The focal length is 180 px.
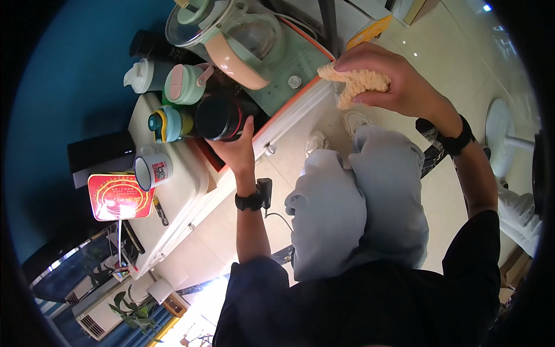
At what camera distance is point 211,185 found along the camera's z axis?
48.4 centimetres

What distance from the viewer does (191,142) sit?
1.263 feet

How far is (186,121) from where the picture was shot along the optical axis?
0.325 meters

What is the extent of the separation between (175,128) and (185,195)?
0.501 ft

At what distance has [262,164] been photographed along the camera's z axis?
2.671 ft

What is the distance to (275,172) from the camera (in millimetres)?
794

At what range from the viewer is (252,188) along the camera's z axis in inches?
14.11

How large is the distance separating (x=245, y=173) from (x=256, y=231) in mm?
124

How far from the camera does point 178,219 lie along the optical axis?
417mm

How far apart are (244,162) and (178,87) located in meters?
0.197

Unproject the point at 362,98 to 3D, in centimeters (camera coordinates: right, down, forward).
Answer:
(10.8, -9.5, 18.5)

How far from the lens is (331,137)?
693mm

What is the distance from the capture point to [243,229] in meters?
0.365

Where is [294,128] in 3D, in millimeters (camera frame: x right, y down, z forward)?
(82, -196, 722)

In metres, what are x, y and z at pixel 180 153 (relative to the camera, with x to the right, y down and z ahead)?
(-0.211, -0.049, 0.356)
